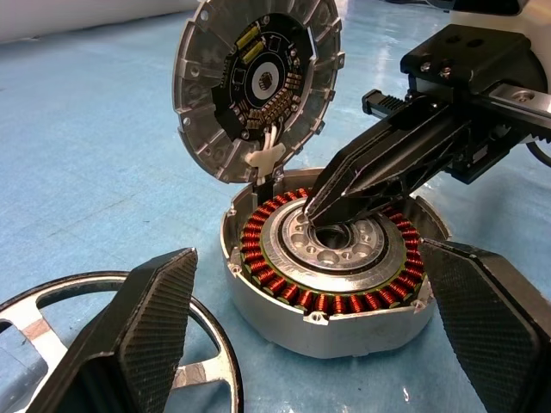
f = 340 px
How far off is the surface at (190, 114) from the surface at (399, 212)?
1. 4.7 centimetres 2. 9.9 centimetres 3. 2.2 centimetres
2
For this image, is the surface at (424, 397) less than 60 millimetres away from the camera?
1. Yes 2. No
2
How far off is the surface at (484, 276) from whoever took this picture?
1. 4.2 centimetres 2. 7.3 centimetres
2
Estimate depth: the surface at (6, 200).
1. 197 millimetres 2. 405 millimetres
1
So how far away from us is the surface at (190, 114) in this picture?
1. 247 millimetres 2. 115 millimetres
2
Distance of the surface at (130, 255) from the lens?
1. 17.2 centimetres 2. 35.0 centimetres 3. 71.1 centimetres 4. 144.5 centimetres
1
